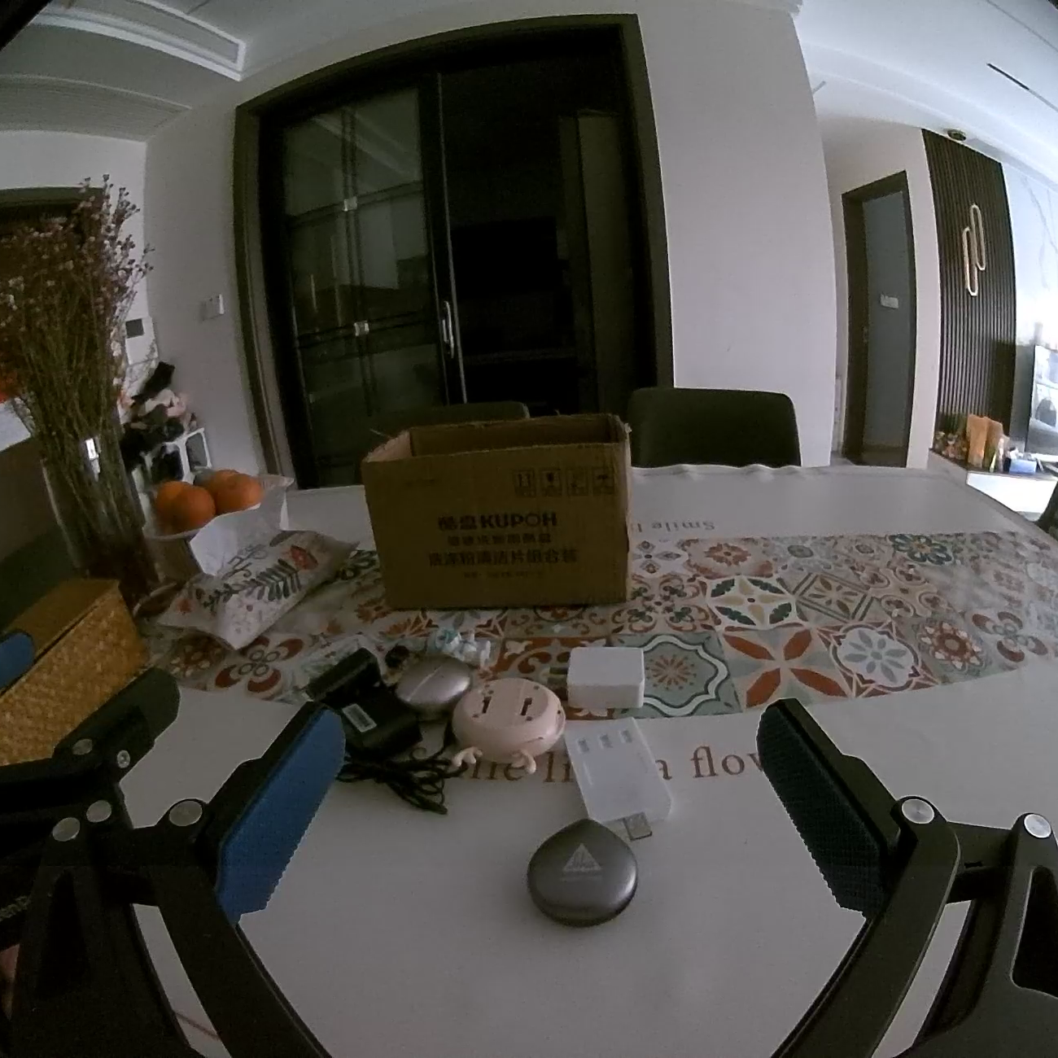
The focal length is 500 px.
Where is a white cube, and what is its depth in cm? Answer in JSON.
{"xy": [607, 678], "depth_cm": 33.7}
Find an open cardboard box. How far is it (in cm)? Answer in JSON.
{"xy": [504, 521], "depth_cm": 41.8}
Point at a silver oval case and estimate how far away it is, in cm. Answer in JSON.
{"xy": [432, 687], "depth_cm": 33.4}
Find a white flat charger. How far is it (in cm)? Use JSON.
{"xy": [614, 771], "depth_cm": 27.2}
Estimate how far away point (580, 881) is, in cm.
19.8
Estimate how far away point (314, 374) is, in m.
1.71
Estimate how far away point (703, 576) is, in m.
0.50
